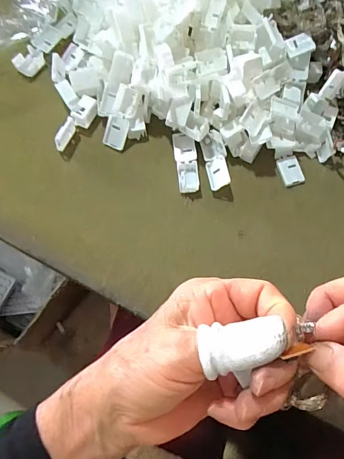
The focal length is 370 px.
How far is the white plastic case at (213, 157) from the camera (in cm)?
33.1
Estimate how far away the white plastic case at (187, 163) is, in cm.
33.6
